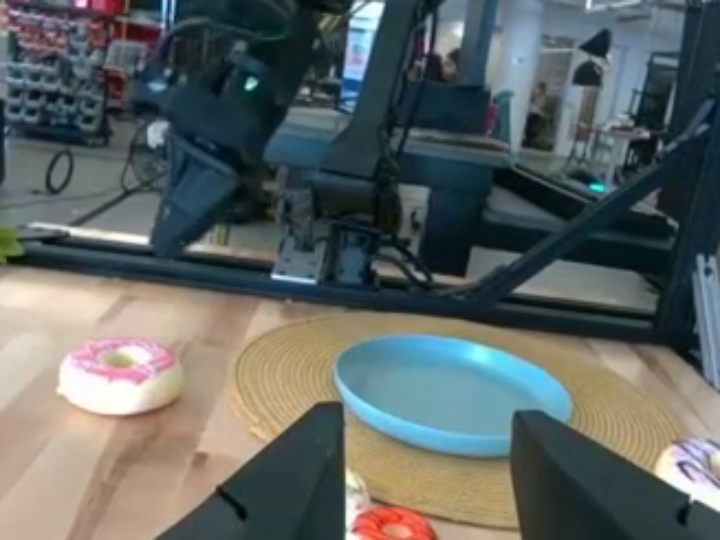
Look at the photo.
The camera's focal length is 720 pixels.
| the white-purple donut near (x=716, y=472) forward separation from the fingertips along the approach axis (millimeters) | 277 |
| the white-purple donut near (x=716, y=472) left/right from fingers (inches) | 7.8 to the right |
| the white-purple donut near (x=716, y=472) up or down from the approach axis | down |
